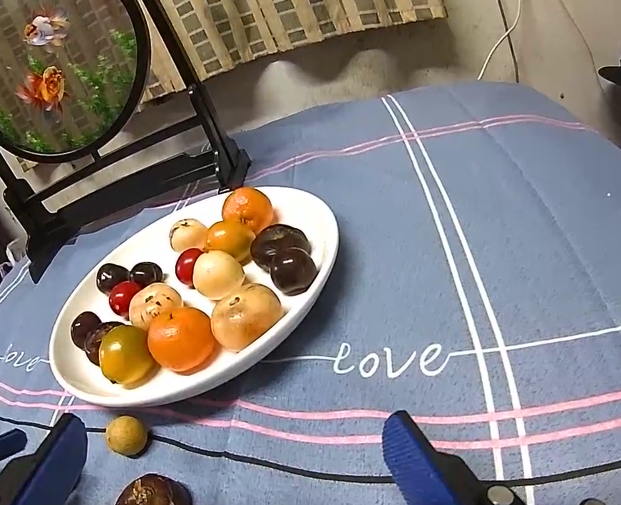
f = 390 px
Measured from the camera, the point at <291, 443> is 17.9 centimetres away.
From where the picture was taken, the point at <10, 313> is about 40.3 centimetres away.
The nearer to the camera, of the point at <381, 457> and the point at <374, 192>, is the point at <381, 457>.
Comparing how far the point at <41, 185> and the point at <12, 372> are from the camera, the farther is the point at <41, 185>.
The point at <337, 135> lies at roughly 47.6 centimetres from the camera.
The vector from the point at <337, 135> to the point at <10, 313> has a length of 50.1 centimetres.
